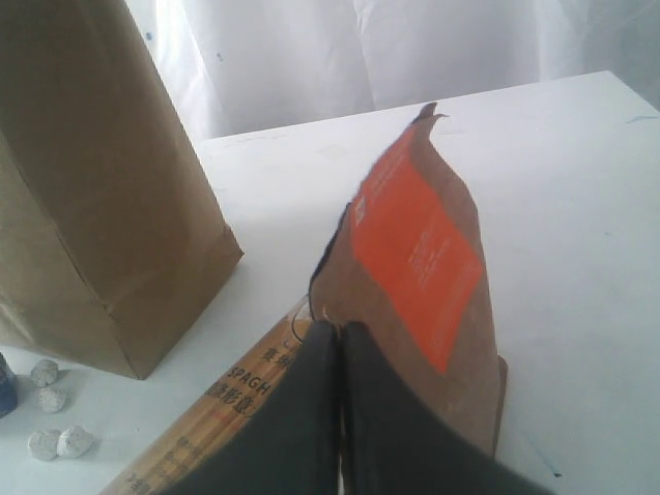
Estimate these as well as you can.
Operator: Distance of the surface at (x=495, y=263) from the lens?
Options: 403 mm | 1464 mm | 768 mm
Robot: 403 mm
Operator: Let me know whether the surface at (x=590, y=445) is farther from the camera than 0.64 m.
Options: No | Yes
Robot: No
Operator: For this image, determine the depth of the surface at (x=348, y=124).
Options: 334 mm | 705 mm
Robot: 705 mm
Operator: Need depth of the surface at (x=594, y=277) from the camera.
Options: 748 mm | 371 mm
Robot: 371 mm
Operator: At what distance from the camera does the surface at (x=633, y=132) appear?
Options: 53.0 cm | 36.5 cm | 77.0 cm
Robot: 53.0 cm
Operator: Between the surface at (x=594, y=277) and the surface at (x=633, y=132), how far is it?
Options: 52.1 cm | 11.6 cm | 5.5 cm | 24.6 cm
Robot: 24.6 cm
